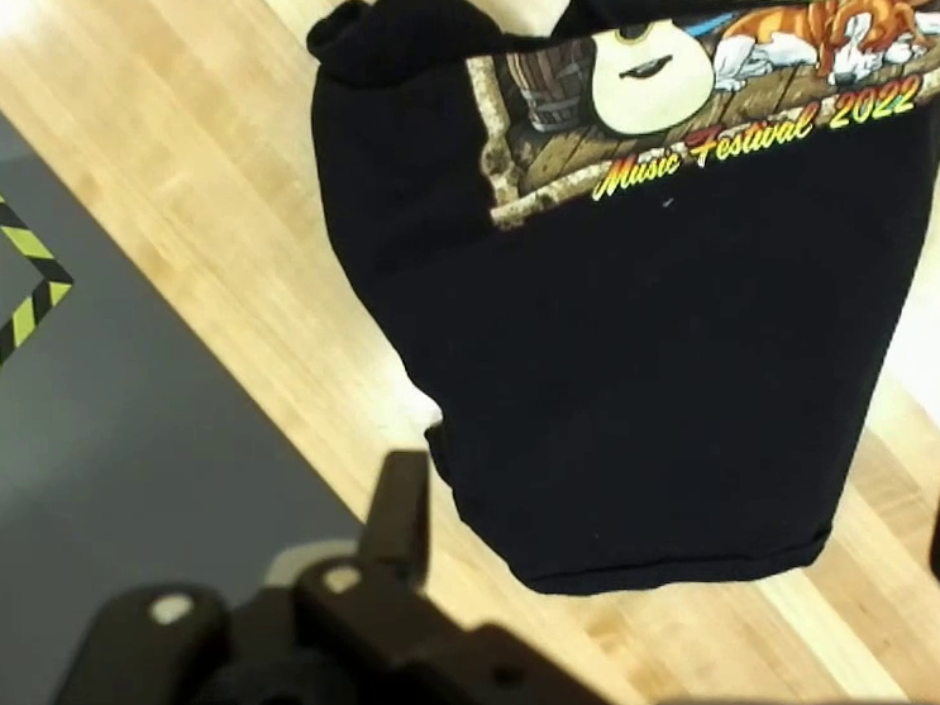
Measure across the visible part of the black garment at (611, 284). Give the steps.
Physical size ≈ 28.0 cm
Opposite edges: (348, 278), (908, 292)
Apparent size = sqrt((908 - 348)^2 + (292 - 278)^2) = 560 px
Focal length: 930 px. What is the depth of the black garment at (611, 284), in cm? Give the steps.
Depth = focal length * physical size / apparent size = 930 * 28.0 / 560 = 46.5 cm
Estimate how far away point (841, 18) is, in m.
0.39
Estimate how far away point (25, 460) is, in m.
1.83
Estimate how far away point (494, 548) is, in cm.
54.6
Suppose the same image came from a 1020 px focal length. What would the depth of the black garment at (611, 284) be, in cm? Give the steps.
Depth = focal length * physical size / apparent size = 1020 * 28.0 / 560 = 51.0 cm
